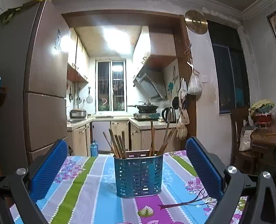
Question: Distance of the blue perforated utensil holder at (138, 176) from camera < 20 cm?
Answer: No.

Question: Which is closest to the camera between the flowered tablecloth at (88, 210) and the tall grey fridge at (41, 90)?
Answer: The flowered tablecloth.

Question: How far is the tall grey fridge at (41, 90) from the spot at (232, 42)?
Answer: 250 cm.

